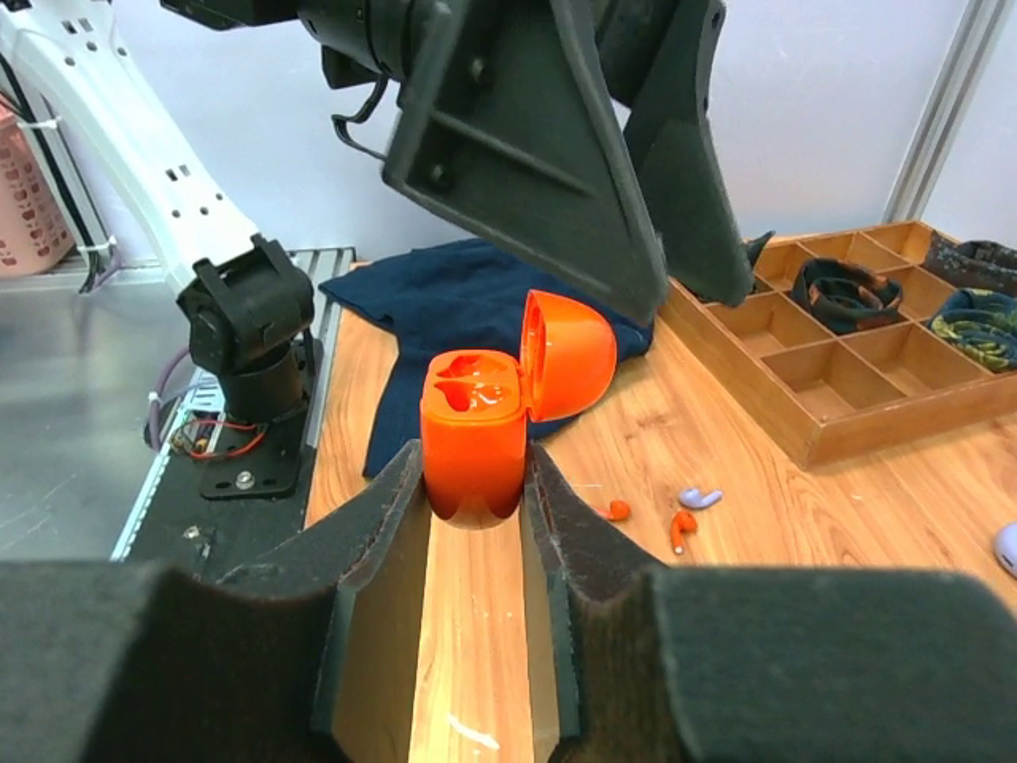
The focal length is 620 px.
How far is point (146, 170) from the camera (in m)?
0.41
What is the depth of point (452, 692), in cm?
35.1
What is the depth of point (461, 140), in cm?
17.5
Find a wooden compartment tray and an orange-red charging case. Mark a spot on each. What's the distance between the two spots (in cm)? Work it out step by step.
Wooden compartment tray: at (835, 398), depth ~ 54.1 cm
Orange-red charging case: at (482, 393), depth ~ 12.1 cm
Offset in the image plane ~ 29.6 cm
Depth offset = 54.1 - 12.1 = 42.0 cm
Total distance = sqrt(offset in the image plane**2 + depth offset**2) = sqrt(29.6**2 + 42.0**2) = 51.4 cm
